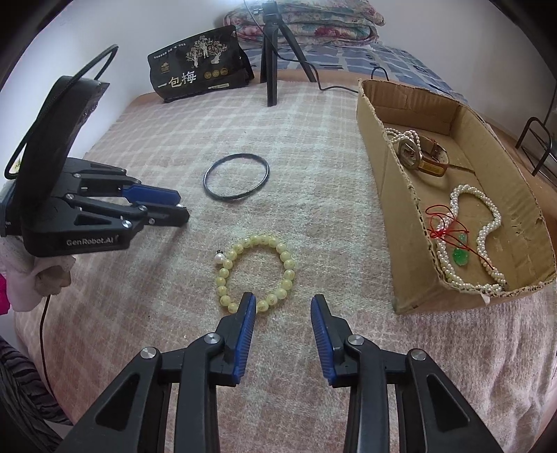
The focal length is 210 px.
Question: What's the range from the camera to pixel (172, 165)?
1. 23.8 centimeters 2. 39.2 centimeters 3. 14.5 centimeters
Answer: 1.

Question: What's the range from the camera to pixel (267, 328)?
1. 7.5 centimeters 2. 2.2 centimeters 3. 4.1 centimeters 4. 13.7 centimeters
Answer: 4.

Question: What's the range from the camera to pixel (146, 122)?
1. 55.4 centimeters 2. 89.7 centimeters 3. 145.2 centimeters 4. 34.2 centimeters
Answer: 4.

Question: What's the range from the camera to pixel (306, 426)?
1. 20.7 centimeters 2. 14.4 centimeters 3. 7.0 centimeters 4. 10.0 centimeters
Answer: 4.

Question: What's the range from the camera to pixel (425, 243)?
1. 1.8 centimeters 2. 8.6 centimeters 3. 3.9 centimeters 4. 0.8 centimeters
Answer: 2.

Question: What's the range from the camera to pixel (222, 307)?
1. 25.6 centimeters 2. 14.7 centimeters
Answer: 2.

